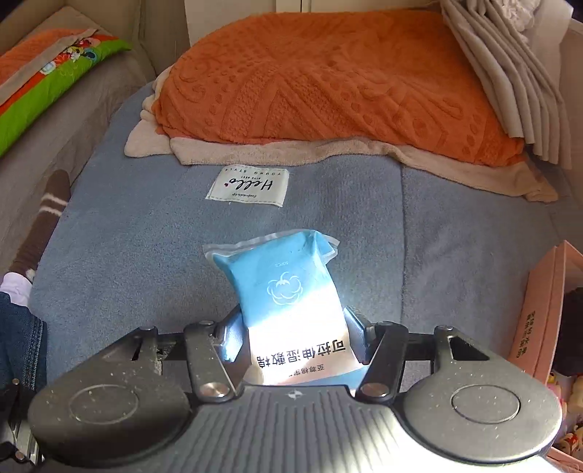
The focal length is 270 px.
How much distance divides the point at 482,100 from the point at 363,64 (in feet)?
0.619

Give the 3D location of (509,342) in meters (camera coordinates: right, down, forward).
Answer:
(0.202, 0.092, 0.184)

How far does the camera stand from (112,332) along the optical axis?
19.7cm

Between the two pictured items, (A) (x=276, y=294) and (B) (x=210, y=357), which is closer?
(B) (x=210, y=357)

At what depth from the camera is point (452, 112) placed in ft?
0.942

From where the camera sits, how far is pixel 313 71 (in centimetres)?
31.7

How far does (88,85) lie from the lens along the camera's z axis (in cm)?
52.8

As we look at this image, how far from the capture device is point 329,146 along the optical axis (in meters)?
0.329

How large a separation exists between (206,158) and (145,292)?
0.631 feet

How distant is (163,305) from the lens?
8.54 inches

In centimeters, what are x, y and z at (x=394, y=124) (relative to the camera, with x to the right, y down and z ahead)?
(12.6, -15.3, 30.3)

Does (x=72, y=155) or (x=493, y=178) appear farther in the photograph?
(x=72, y=155)

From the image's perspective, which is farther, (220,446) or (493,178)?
(493,178)

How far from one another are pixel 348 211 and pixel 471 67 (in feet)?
1.084

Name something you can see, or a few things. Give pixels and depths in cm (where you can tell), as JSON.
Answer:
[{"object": "blue blanket", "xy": [127, 255], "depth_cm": 24.5}, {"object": "pink box", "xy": [542, 320]}, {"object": "orange blanket", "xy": [328, 79], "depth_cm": 30.9}]

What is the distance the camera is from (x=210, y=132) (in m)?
0.340

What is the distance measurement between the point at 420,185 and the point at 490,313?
0.166 meters

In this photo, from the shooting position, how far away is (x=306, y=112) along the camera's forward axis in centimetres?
32.0
